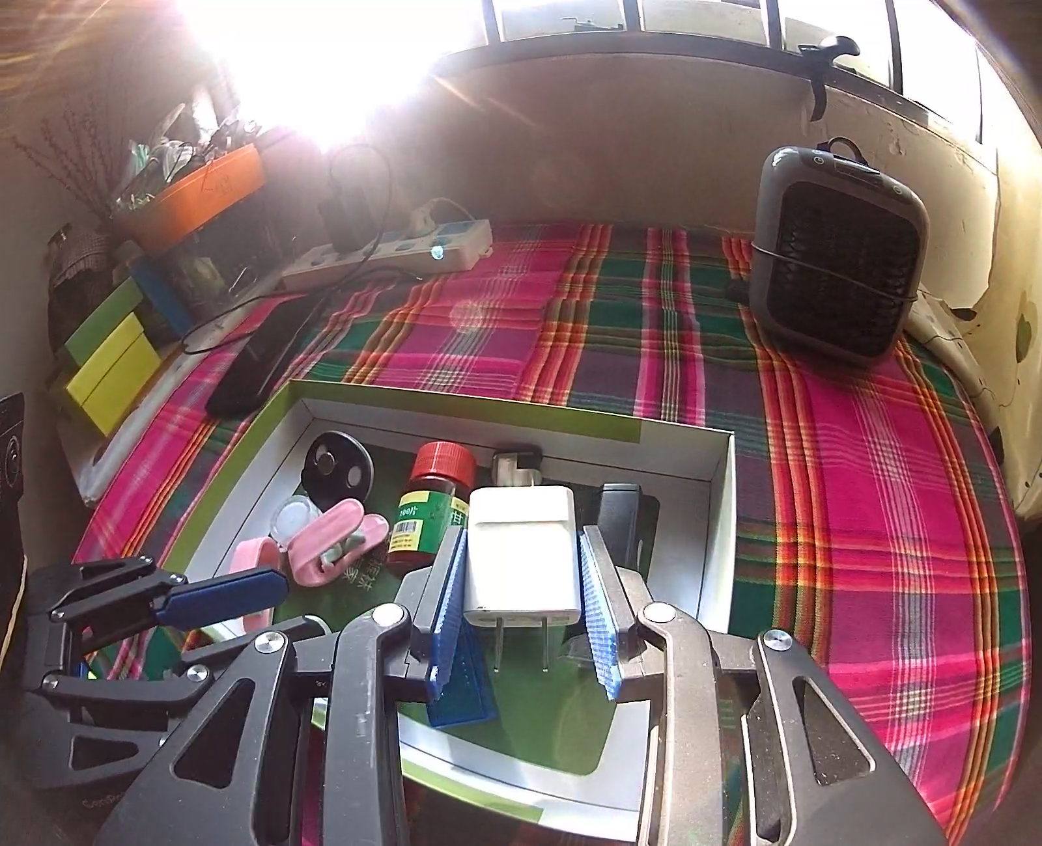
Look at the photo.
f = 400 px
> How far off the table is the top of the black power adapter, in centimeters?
8.8 centimeters
